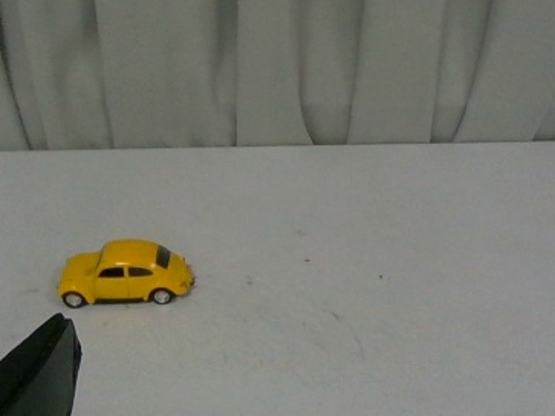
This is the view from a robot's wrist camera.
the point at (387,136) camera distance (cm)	62
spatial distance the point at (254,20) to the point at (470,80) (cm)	23
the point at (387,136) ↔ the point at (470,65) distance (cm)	11
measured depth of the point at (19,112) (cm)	61
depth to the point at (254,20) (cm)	56
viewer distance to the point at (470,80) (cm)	62
